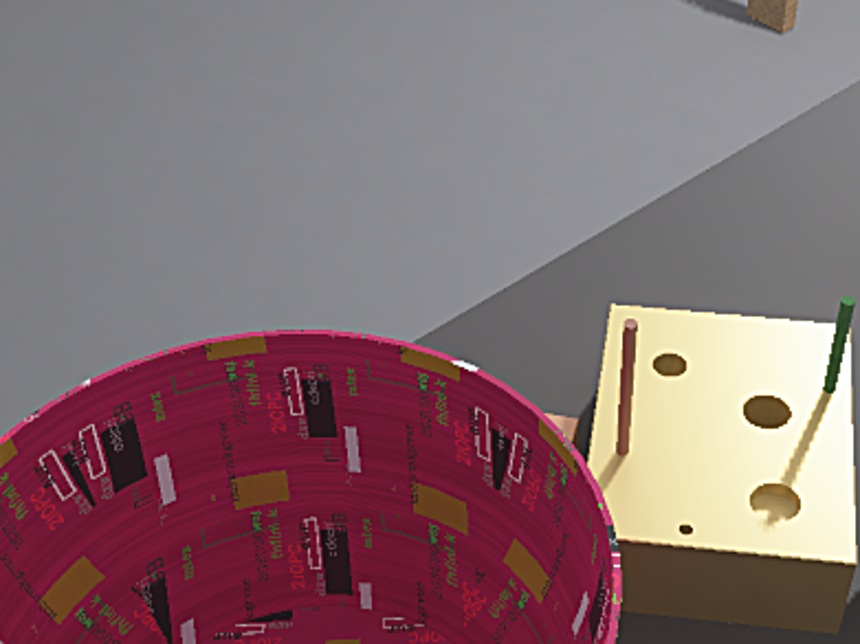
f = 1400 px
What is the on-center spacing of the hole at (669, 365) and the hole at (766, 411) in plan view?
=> Around 44 millimetres.
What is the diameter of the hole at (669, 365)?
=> Around 14 millimetres.
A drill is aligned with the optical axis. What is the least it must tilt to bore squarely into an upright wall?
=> Around 42°.
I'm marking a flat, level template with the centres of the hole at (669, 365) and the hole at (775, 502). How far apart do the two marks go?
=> Around 80 millimetres.
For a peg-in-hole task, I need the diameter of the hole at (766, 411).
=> Around 19 millimetres.
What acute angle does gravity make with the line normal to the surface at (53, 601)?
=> Around 76°.
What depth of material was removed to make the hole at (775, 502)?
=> Around 6 millimetres.
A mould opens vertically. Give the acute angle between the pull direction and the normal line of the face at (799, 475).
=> Around 1°.
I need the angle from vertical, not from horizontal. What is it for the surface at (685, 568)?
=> Around 0°.
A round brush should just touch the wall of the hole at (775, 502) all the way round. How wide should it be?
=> Around 19 millimetres.
